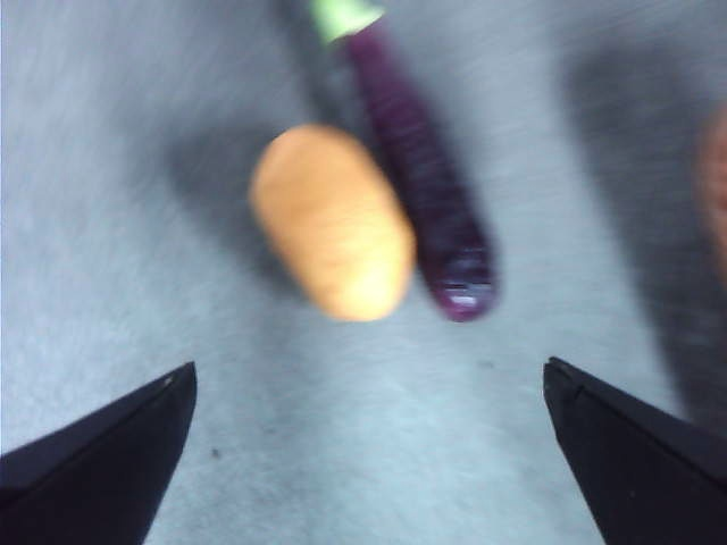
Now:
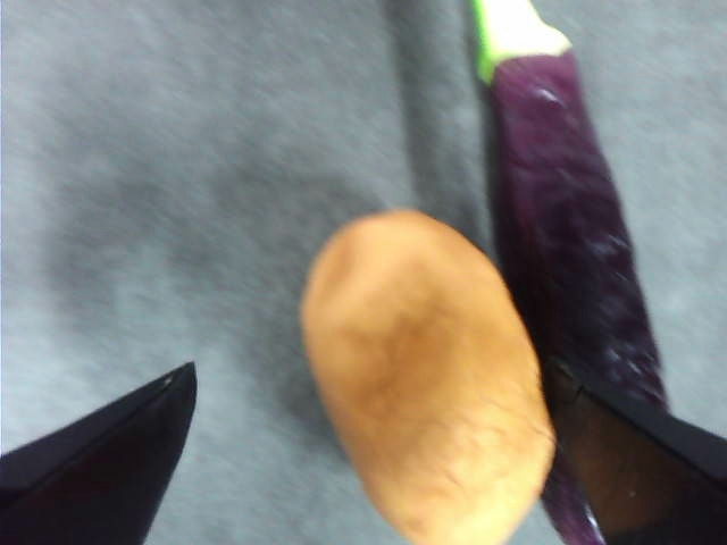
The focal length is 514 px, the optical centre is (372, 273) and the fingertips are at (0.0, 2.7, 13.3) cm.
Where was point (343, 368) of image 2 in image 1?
[276, 202]
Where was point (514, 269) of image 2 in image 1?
[380, 157]
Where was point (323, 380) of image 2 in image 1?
[267, 217]
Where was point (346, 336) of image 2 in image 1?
[274, 187]
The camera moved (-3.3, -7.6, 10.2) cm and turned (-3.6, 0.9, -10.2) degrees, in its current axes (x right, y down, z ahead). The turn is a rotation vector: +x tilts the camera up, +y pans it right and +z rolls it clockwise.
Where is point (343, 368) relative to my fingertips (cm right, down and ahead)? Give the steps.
Match in image 1: (276, 202)
Lens distortion: small
Corrected for the turn = (276, 202) rotated by (3.6, -0.9, 10.2) degrees = (284, 152)
Disparity in y = 152 - 368 = -216 px
Pixels from centre = 152 - 273 = -121 px
Depth = (focal length × move down - pixels from centre × move ahead) / disparity = (514 × (-7.6) - (-121) × 10.2) / (-216) = (-3906.4 - (-1234.2)) / (-216) = -2672.2 / (-216) = 12.4 cm
Right of the camera = (x - centre x) × depth / focal length = (343 - 372) × 12.4 / 514 = -0.7 cm
Down from the camera = (y - centre y) × depth / focal length = (368 - 273) × 12.4 / 514 = 2.3 cm
Offset = (right, down, depth) - fingertips = (-0.7, 2.3, 12.4) - (0.0, 2.7, 13.3) = (-0.7, -0.4, -0.9) cm
Between the fingers? yes
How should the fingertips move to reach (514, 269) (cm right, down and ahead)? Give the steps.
Match in image 1: (380, 157)
Lens distortion: small
Corrected for the turn = (380, 157) rotated by (3.6, -0.9, 10.2) degrees = (396, 125)
Disparity in y = 125 - 269 = -144 px
Pixels from centre = 125 - 273 = -148 px
Depth = (focal length × move down - pixels from centre × move ahead) / disparity = (514 × (-7.6) - (-148) × 10.2) / (-144) = (-3906.4 - (-1509.6)) / (-144) = -2396.8 / (-144) = 16.6 cm
Right of the camera = (x - centre x) × depth / focal length = (514 - 372) × 16.6 / 514 = 4.6 cm
Down from the camera = (y - centre y) × depth / focal length = (269 - 273) × 16.6 / 514 = -0.1 cm
Offset = (right, down, depth) - fingertips = (4.6, -0.1, 16.6) - (0.0, 2.7, 13.3) = (4.6, -2.8, 3.3) cm
Between the fingers? no
